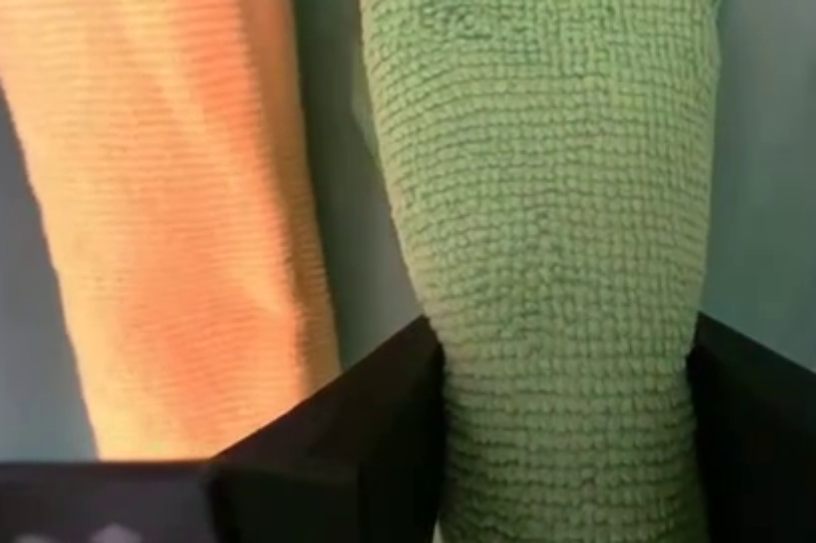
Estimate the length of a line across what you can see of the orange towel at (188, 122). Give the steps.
True size ≈ 5.2 cm
Opposite edges: (26, 168), (298, 91)
Size in the image = √((298 − 26)² + (168 − 91)²) = 283 px
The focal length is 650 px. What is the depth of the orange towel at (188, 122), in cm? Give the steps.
Distance from the camera = focal length × true size / size in the image = 650 × 5.2 / 283 = 11.9 cm
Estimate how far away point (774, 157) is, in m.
0.12
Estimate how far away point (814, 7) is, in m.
0.12
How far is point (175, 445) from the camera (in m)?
0.13
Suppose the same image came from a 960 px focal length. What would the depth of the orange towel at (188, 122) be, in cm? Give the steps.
Distance from the camera = focal length × true size / size in the image = 960 × 5.2 / 283 = 17.6 cm
